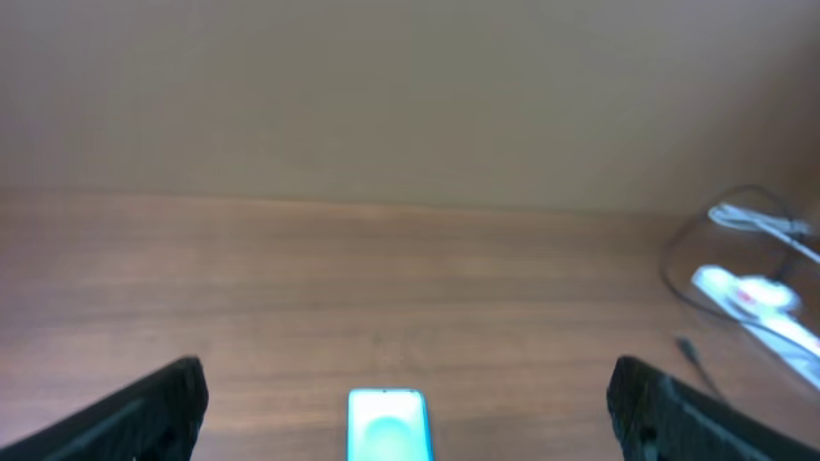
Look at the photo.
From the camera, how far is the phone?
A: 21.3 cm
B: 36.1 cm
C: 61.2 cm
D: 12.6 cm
B
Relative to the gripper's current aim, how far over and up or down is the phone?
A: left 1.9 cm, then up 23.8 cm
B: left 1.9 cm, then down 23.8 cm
B
